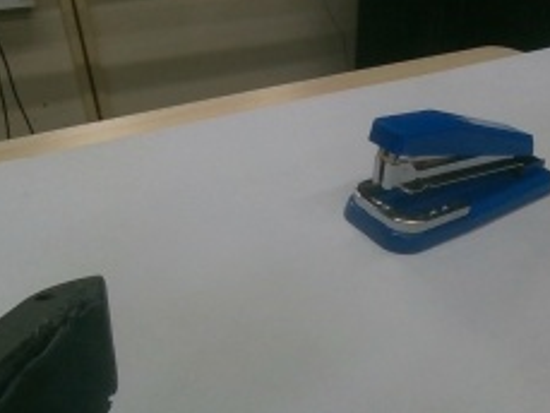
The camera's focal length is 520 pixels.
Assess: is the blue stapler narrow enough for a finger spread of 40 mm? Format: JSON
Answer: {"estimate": false}
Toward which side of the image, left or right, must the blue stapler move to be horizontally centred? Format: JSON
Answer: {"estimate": "left"}
